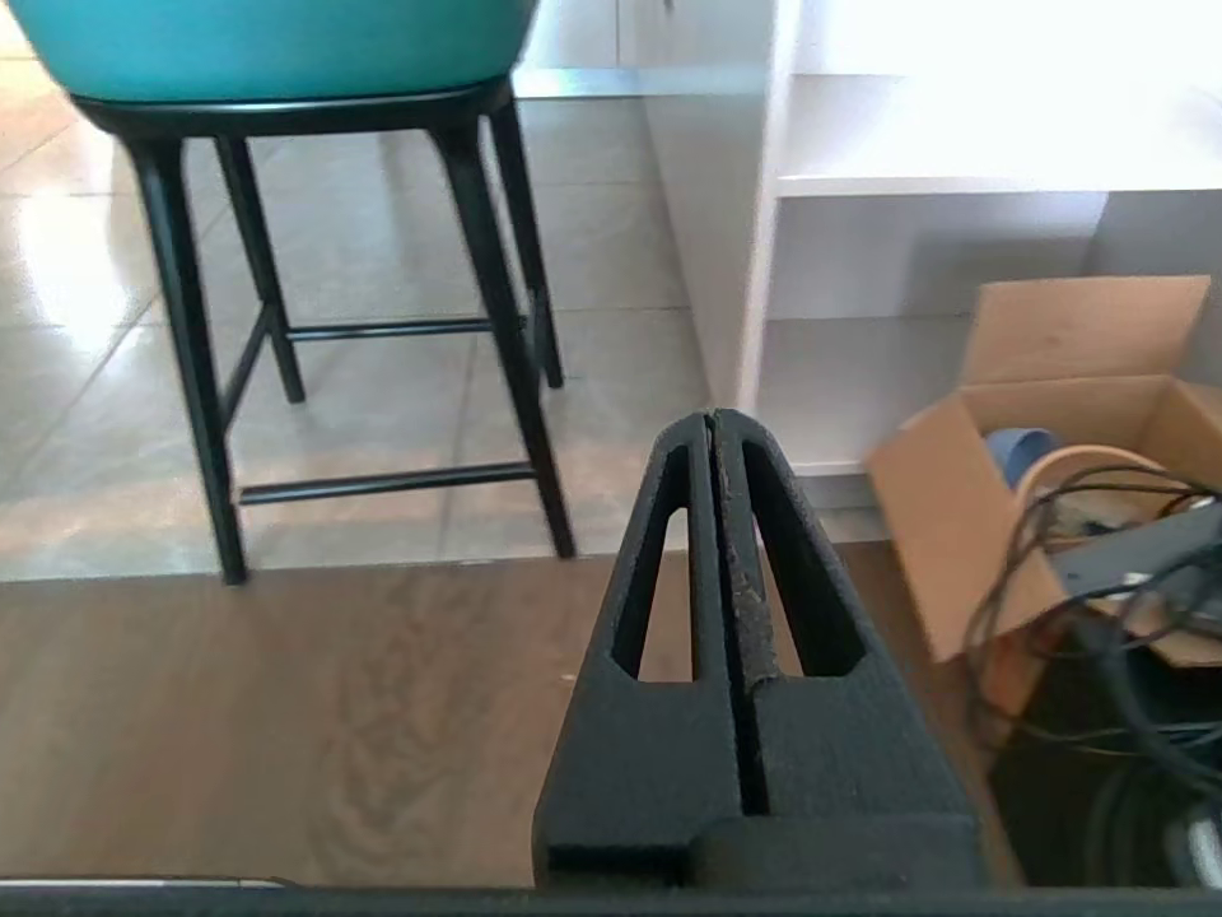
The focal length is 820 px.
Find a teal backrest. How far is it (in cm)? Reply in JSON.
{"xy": [127, 49], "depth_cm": 60.4}
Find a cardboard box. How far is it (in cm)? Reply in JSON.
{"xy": [1078, 341], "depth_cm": 87.0}
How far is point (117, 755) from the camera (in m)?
0.823
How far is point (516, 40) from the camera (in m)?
0.699
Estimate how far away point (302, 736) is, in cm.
83.7
